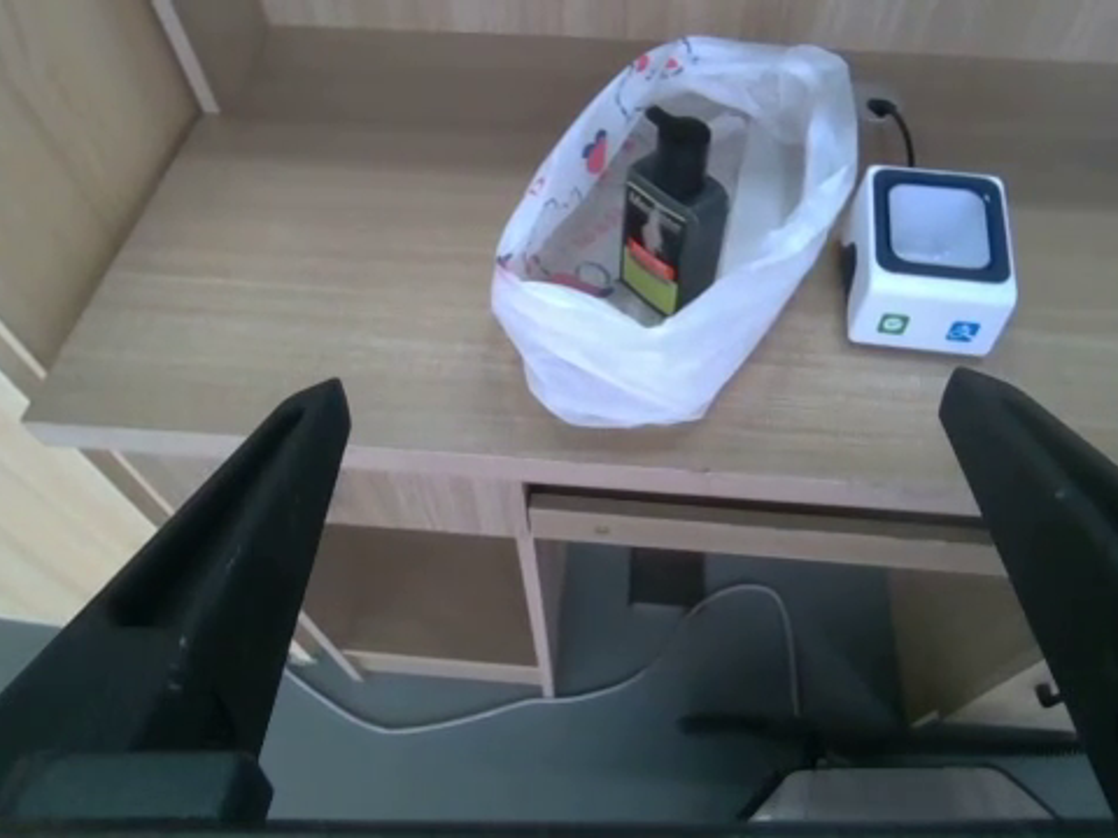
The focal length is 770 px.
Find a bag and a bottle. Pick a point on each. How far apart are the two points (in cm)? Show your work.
Bag: pixel (620, 373), depth ≈ 42.6 cm
Bottle: pixel (676, 206), depth ≈ 45.2 cm
Difference in the image plane ≈ 10.7 cm
Depth difference = 45.2 - 42.6 = 2.6 cm
Distance = √(difference in the image plane² + depth difference²) = √(10.7² + 2.6²) = 11.0 cm
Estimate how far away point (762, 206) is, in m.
0.573
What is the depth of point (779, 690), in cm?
106.5
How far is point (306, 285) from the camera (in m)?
0.543
